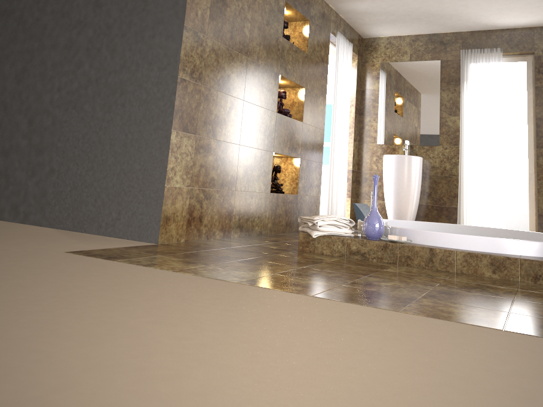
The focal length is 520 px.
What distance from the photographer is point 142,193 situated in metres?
3.41

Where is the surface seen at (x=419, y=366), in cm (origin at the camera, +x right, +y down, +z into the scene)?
(35, 38, 134)

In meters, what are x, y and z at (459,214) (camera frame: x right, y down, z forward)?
(2.17, 0.12, 6.10)

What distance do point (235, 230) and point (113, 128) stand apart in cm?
123

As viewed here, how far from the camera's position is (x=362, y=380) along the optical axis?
1214mm

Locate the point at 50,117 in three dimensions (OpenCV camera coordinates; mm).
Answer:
(-1659, -634, 3844)

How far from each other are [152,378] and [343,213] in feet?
17.0

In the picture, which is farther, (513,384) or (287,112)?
(287,112)

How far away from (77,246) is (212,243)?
955 mm

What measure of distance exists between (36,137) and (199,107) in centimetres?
133

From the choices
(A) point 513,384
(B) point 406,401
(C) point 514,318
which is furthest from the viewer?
(C) point 514,318

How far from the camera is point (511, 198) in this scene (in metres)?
8.24

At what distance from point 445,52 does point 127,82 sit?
4.28 metres

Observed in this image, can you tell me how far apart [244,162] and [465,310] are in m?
2.43

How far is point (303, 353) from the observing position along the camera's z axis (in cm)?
137

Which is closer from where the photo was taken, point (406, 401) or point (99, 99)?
point (406, 401)

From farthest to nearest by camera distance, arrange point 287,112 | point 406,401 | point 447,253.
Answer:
point 287,112 → point 447,253 → point 406,401

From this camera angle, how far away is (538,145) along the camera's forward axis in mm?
5752

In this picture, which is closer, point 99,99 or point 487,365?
point 487,365

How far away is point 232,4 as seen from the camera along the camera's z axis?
3.79 m

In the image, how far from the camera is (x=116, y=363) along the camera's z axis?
120 centimetres

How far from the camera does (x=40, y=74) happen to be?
3.93m

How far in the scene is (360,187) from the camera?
6.70 m
